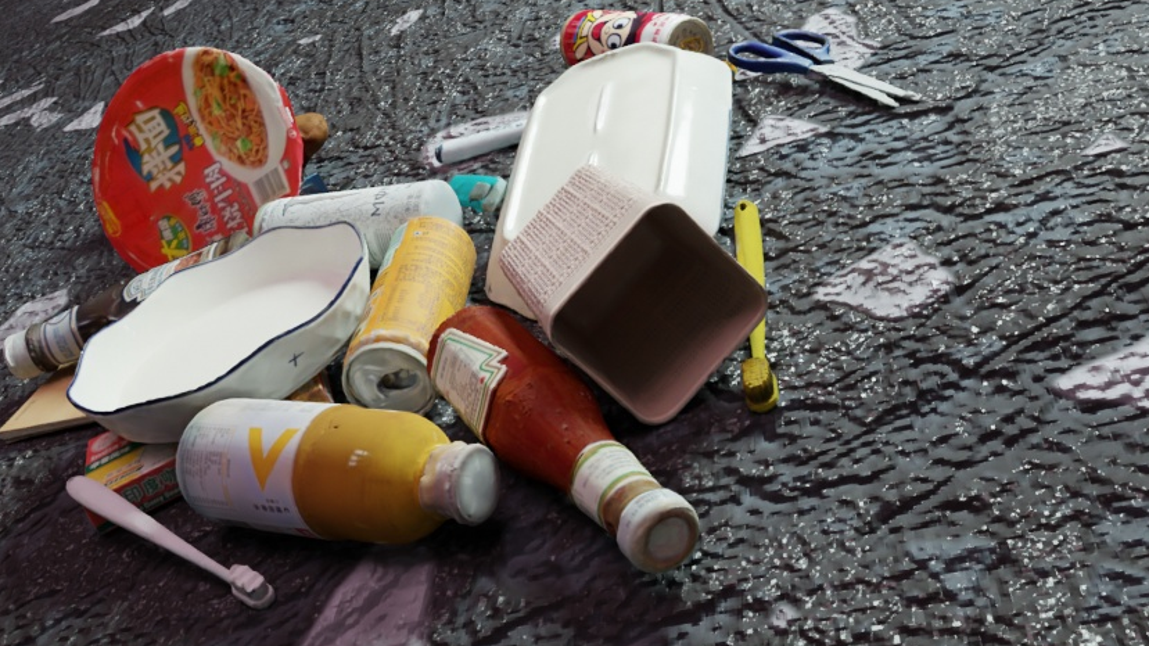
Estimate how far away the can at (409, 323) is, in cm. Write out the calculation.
Edges: (441, 218), (377, 409)
Physical span across the line of sight ≈ 12.2 cm
Span in the image = sqrt((441 - 377)^2 + (409 - 218)^2) = 201 px
Focal length ≈ 1270 px
Depth = focal length * physical span / span in the image = 1270 * 12.2 / 201 = 77.1 cm
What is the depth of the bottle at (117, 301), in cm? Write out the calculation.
Edges: (4, 355), (249, 239)
Physical span across the line of sight ≈ 20.1 cm
Span in the image = sqrt((249 - 4)^2 + (355 - 239)^2) = 271 px
Depth = focal length * physical span / span in the image = 1270 * 20.1 / 271 = 94.2 cm
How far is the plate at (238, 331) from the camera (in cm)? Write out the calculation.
Edges: (68, 400), (368, 259)
Physical span across the line of sight ≈ 20.9 cm
Span in the image = sqrt((368 - 68)^2 + (400 - 259)^2) = 331 px
Depth = focal length * physical span / span in the image = 1270 * 20.9 / 331 = 80.2 cm
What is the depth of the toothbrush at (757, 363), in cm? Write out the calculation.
Edges: (741, 200), (762, 412)
Physical span across the line of sight ≈ 11.5 cm
Span in the image = sqrt((762 - 741)^2 + (412 - 200)^2) = 213 px
Depth = focal length * physical span / span in the image = 1270 * 11.5 / 213 = 68.6 cm
